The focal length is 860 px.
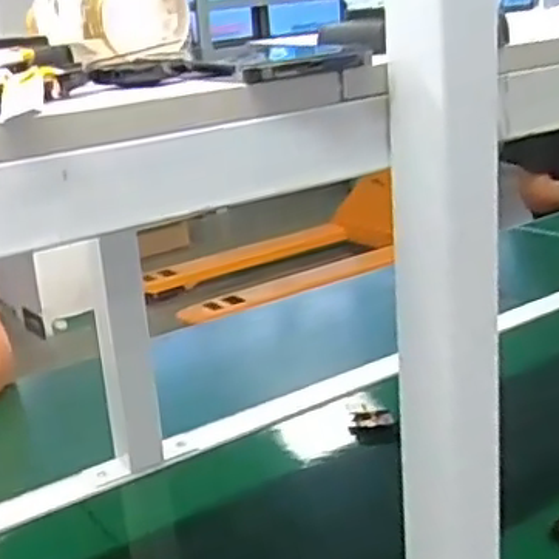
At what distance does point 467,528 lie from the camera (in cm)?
50.4

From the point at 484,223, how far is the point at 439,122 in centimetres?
6.2

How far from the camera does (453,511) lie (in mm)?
501

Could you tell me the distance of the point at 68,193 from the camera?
359mm

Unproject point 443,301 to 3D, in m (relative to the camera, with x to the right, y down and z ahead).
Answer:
(0.086, 0.012, 0.457)

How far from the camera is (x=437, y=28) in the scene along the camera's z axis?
0.413 metres

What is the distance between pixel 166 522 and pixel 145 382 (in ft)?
0.566

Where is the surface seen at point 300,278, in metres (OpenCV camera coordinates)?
(0.065, -0.004, 2.757)

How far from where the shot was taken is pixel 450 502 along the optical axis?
500 millimetres

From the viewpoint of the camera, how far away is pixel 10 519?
0.820m

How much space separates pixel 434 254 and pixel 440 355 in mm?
56

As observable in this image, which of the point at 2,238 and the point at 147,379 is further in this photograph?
the point at 147,379

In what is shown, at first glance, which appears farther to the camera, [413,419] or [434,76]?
[413,419]

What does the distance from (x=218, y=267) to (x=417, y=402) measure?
8.132 feet

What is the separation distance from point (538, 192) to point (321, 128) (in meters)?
1.491

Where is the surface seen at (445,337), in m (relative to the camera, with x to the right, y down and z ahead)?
(0.087, 0.030, 0.462)

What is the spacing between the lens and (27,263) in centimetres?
283.7

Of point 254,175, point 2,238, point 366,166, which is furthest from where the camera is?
point 366,166

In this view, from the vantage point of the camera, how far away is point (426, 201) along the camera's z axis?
447 mm

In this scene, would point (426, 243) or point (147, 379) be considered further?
point (147, 379)

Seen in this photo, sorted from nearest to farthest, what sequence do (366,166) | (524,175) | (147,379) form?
(366,166) < (147,379) < (524,175)

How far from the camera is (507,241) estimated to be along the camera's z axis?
6.076 ft

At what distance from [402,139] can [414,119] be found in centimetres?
1.5
